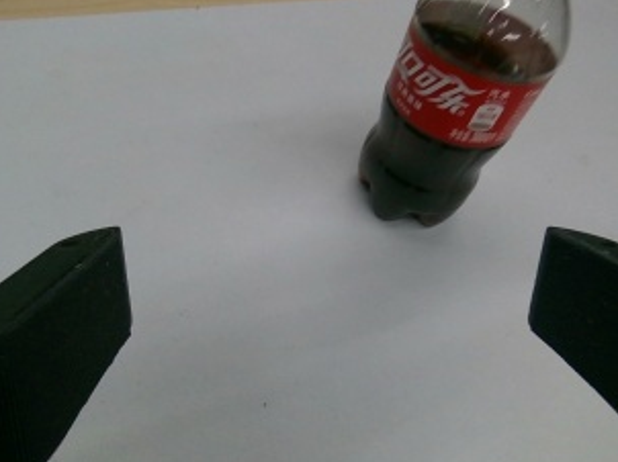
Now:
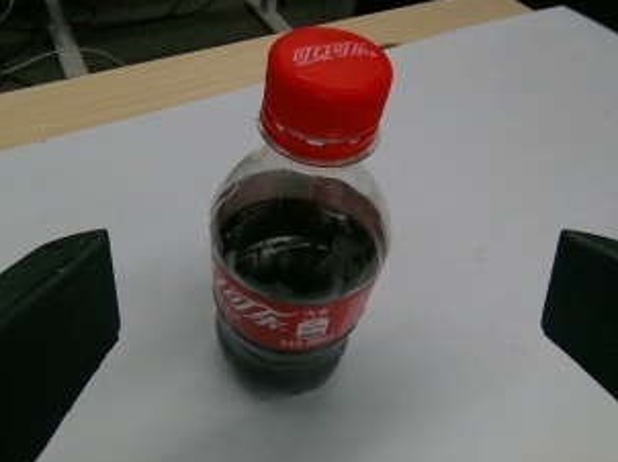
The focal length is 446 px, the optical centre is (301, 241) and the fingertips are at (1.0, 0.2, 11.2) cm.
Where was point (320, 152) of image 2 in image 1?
out of view
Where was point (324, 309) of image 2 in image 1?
[507, 91]
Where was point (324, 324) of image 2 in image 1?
[497, 114]
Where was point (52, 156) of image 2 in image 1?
[207, 19]
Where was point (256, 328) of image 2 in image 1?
[436, 114]
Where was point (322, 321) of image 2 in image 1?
[497, 110]
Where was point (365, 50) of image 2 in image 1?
out of view
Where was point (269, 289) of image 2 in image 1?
[467, 65]
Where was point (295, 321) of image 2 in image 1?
[477, 103]
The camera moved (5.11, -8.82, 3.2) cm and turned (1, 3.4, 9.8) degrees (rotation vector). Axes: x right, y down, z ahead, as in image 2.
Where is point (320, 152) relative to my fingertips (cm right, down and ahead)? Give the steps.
Match in image 1: out of view, so can't triangulate
Depth ≈ 12.2 cm
Right of the camera = (x − centre x) × depth / focal length = (320 − 301) × 12.2 / 446 = 0.5 cm
Down from the camera = (y − centre y) × depth / focal length = (152 − 241) × 12.2 / 446 = -2.4 cm
From the fingertips = (right, down, depth) − fingertips = (0.5, -2.4, 12.2) − (1.0, 0.2, 11.2) = (-0.5, -2.6, 1.0) cm
Would closing now pinch that exact spot? no
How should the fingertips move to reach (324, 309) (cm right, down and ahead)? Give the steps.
Match in image 1: (507, 91)
Lens distortion: small
Corrected for the turn = (507, 91) rotated by (-1, -3.4, -9.8) degrees = (448, 73)
Disparity in y = 73 − 309 = -236 px
Pixels from centre = 73 − 241 = -168 px
Depth = (focal length × move down − pixels from centre × move ahead) / disparity = (446 × (-8.82) − (-168) × 3.2) / (-236) = (-3933.72 − (-537.6)) / (-236) = -3396.12 / (-236) = 14.4 cm
Right of the camera = (x − centre x) × depth / focal length = (324 − 301) × 14.4 / 446 = 0.7 cm
Down from the camera = (y − centre y) × depth / focal length = (309 − 241) × 14.4 / 446 = 2.2 cm
From the fingertips = (right, down, depth) − fingertips = (0.7, 2.2, 14.4) − (1.0, 0.2, 11.2) = (-0.3, 2.0, 3.2) cm
Would closing now pinch that exact spot? no
